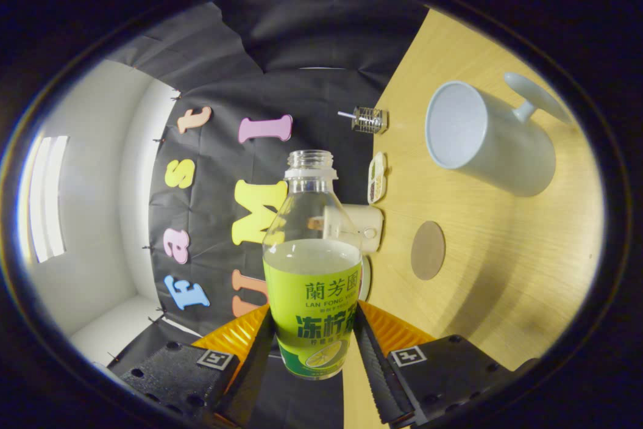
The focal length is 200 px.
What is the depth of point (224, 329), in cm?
8.8
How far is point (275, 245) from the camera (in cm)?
10.0
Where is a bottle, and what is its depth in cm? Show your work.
Pixel: (311, 238)
Edge pixels: (264, 266), (361, 263)
Span in pixels = √((361 - 264)² + (266 - 263)²) = 97 px
Physical span ≈ 5.1 cm
Distance from the camera = focal length · physical span / span in pixels = 200 · 5.1 / 97 = 10.5 cm
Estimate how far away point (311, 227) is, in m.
0.097
